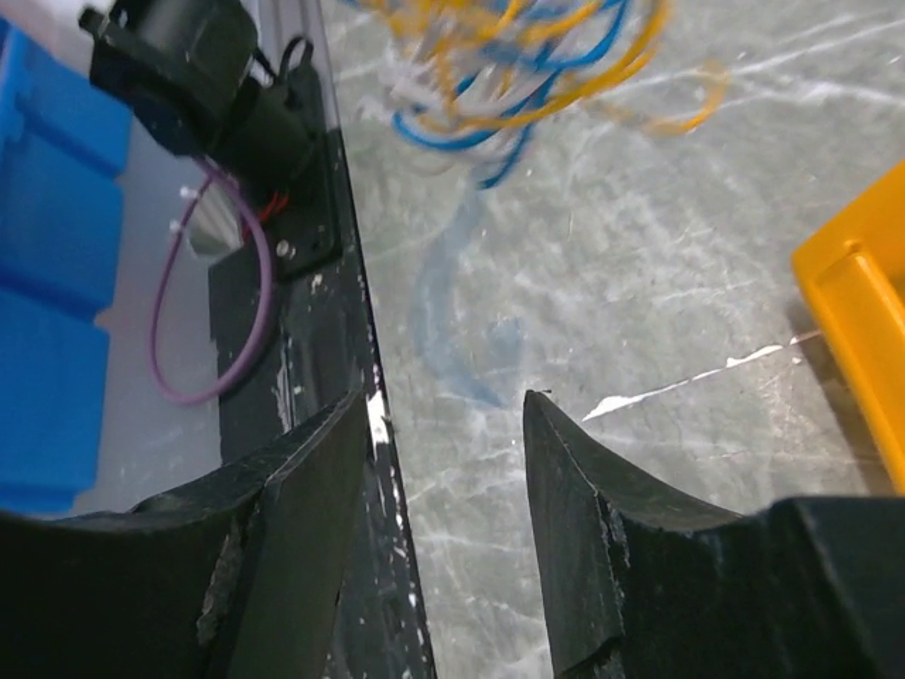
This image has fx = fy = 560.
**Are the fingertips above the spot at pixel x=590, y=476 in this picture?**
Yes

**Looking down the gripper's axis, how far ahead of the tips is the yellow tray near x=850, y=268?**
0.065 metres

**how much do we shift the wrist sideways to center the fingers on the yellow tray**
Right by 0.143 metres

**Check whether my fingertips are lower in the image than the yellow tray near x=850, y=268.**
Yes

